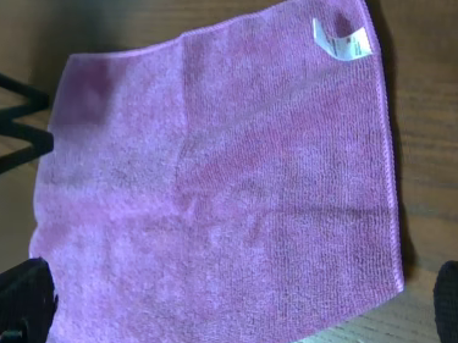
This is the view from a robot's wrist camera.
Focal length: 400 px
Give the sideways, vertical and forward/back distances from the fingertips to the small white tag located at (347, 49). (in centimetres) Digits only. Use signs: + is right and up and forward.
(6.2, 2.7, 16.2)
Is the mauve cloth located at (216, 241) on the left or right of the gripper as seen in the photo?
left
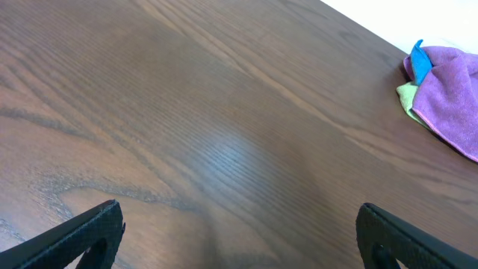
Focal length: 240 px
Is the green cloth located at (407, 90) on the left or right of the gripper as seen in the photo?
right
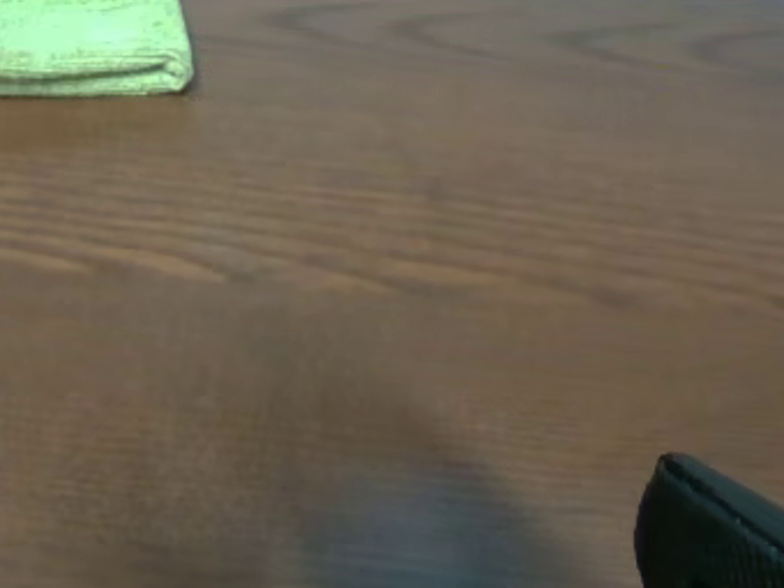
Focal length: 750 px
Is the green cloth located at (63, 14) on the left or right of the gripper as seen in the photo?
left
